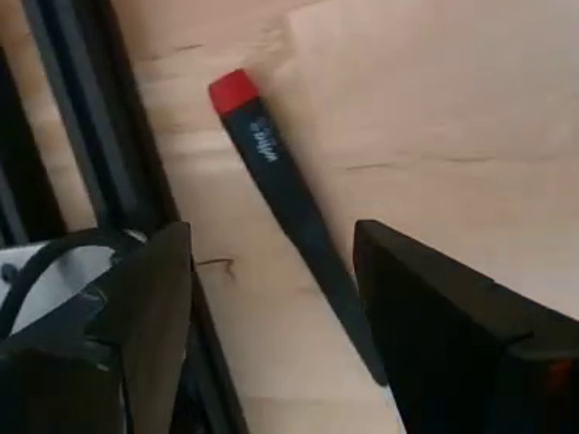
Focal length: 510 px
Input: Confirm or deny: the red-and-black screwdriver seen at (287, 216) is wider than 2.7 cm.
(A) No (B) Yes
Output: A
